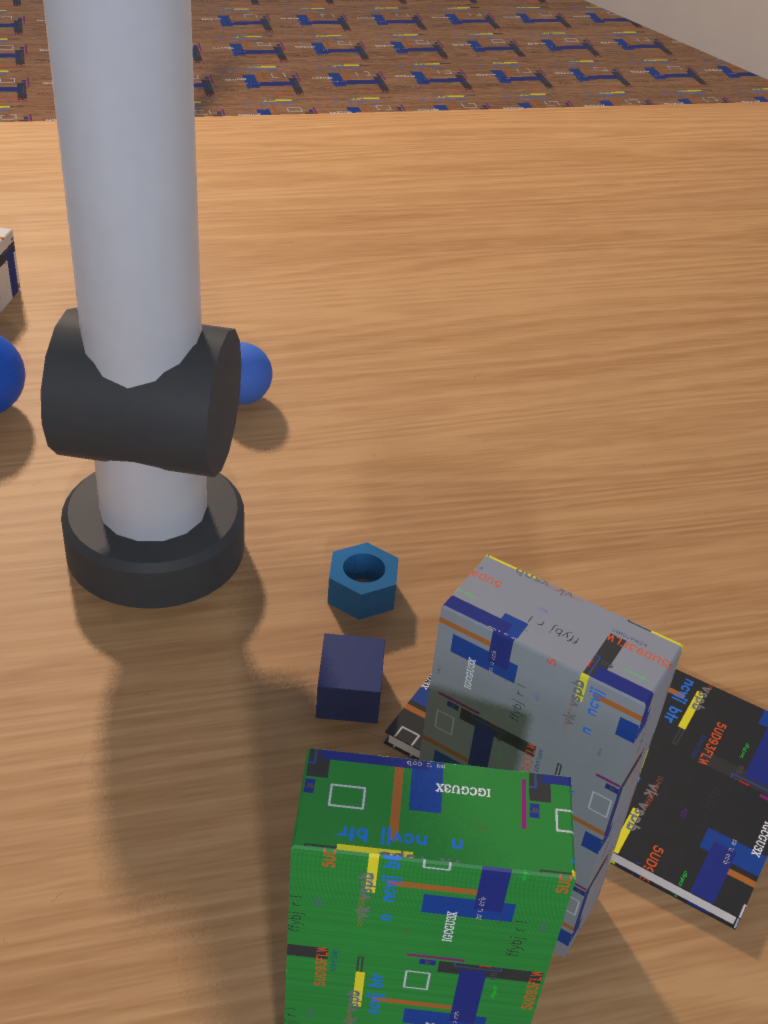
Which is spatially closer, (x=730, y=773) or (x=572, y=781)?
(x=572, y=781)

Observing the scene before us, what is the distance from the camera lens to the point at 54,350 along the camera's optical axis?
0.609 m

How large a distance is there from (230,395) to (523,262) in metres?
0.448

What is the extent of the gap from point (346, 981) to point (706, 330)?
26.78 inches

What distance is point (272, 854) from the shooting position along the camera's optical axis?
566 millimetres

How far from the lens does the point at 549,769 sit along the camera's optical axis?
472 mm

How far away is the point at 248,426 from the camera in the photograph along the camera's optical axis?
32.27 inches

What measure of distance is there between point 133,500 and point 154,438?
0.055m

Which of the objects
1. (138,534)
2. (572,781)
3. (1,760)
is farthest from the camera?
(138,534)

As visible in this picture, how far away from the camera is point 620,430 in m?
0.848

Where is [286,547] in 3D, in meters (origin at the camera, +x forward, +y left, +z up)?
(0.729, 0.059, -0.021)

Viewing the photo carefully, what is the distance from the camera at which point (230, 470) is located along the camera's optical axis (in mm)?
782

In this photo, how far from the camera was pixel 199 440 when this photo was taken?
24.01 inches

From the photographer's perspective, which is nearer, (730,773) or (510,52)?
(730,773)

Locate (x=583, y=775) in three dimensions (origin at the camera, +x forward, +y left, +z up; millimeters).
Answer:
(463, -77, -101)

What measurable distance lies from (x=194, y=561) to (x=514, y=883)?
0.339m

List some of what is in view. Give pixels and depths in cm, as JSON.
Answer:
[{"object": "nut", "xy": [362, 593], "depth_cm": 67.4}]

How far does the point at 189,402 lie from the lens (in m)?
0.604
